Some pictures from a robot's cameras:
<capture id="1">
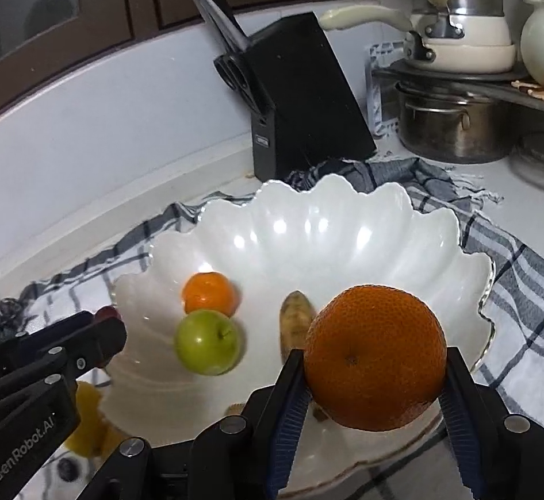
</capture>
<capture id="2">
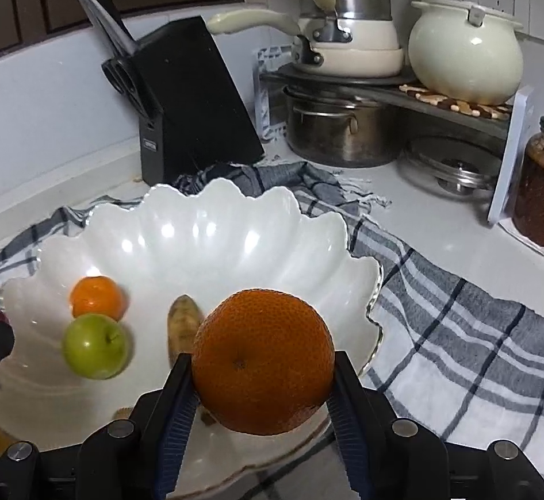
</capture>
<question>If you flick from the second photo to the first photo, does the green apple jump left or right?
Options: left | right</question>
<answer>right</answer>
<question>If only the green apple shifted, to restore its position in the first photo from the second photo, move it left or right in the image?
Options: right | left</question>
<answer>right</answer>
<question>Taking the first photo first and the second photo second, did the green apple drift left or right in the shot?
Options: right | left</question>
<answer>left</answer>
